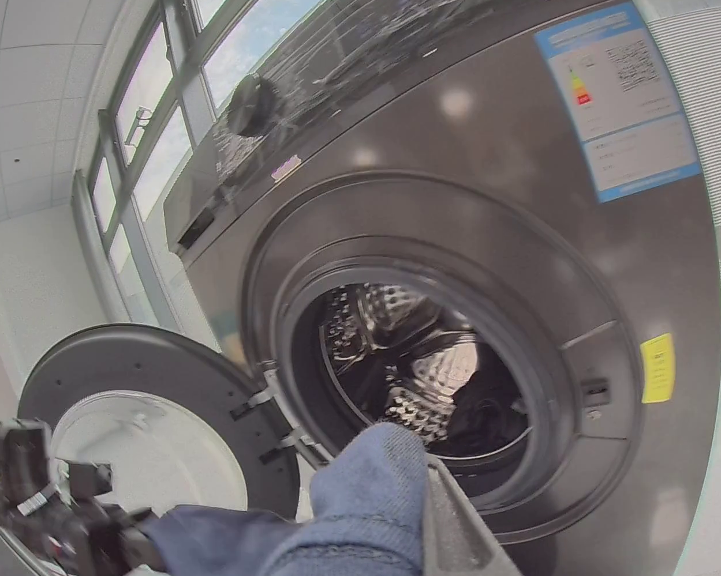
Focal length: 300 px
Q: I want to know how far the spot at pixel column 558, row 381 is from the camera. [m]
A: 0.189 m, roughly.
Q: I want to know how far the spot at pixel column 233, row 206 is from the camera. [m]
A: 0.316 m, roughly.
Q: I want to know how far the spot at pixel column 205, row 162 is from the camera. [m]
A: 0.327 m, roughly.
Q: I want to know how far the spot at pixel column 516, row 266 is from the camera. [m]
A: 0.184 m, roughly.
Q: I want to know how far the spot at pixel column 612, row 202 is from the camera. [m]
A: 0.133 m, roughly.
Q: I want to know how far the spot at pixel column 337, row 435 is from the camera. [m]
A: 0.399 m, roughly.
